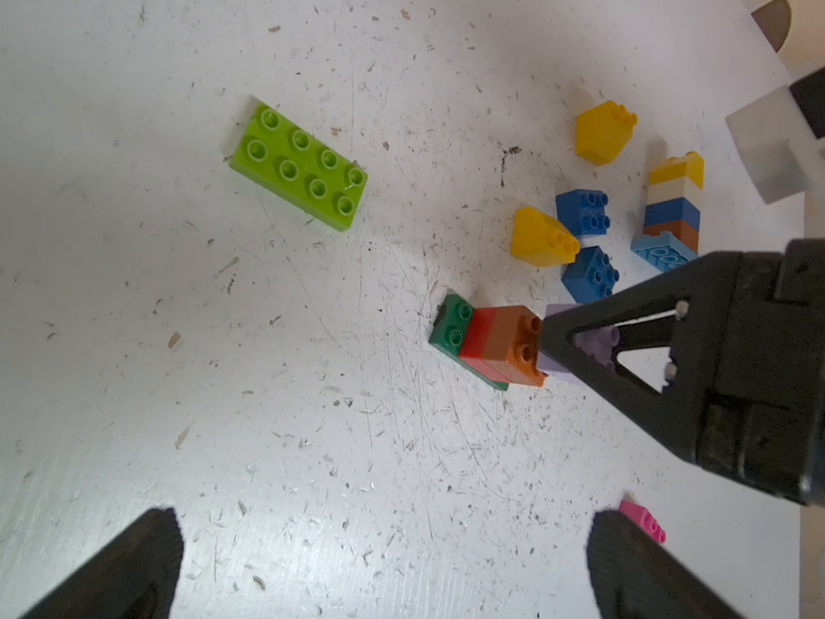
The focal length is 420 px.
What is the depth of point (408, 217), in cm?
25.0
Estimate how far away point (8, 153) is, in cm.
15.7
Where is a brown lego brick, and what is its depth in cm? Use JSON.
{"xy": [688, 236], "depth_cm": 36.1}
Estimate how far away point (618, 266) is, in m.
0.359
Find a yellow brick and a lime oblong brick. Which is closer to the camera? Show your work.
Yellow brick: pixel (545, 243), depth ≈ 27.8 cm
Lime oblong brick: pixel (282, 159), depth ≈ 20.2 cm
Depths: 20.2 < 27.8
Closer to the camera: lime oblong brick
